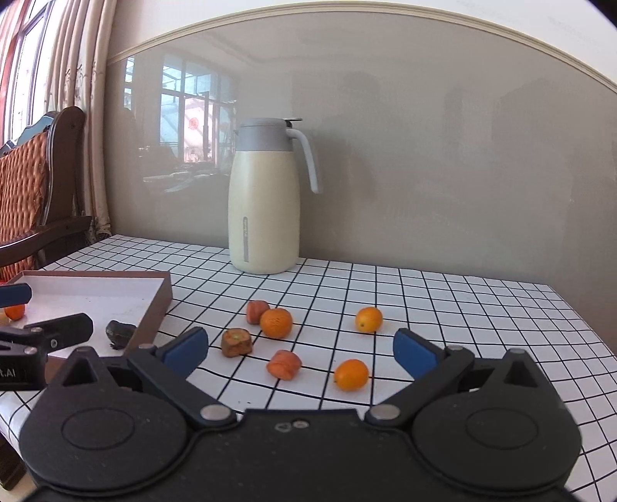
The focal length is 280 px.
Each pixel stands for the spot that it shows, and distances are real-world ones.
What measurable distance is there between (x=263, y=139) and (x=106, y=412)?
0.456 m

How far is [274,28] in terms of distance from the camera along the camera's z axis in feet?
1.547

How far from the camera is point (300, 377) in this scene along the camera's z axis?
0.913ft

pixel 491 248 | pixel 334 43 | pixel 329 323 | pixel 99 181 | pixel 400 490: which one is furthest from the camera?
pixel 99 181

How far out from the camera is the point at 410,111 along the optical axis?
1.561 feet

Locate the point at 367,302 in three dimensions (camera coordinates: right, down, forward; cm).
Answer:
(10.0, 6.3, 42.9)

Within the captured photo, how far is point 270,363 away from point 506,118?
2.014 feet

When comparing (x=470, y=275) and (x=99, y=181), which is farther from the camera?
(x=99, y=181)

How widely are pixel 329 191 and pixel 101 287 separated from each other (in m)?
0.460

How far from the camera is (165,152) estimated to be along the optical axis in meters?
0.629

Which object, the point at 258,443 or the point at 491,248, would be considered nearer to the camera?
the point at 258,443

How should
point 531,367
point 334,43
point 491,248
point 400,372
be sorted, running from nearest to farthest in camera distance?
point 531,367 < point 400,372 < point 334,43 < point 491,248

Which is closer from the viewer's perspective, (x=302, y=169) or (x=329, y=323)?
(x=329, y=323)

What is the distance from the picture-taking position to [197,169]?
624mm

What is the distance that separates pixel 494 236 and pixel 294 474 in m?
0.627

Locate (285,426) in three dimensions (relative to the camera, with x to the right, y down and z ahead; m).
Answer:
(-0.003, 0.034, 0.053)

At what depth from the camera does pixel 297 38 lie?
0.472 meters

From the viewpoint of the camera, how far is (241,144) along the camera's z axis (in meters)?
0.456

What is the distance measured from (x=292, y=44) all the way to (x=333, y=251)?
0.460 metres

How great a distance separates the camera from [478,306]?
413mm

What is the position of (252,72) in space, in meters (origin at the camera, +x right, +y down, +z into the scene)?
(-0.106, -0.409, 0.519)

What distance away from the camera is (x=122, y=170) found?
2.228 ft

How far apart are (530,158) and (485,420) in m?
0.635
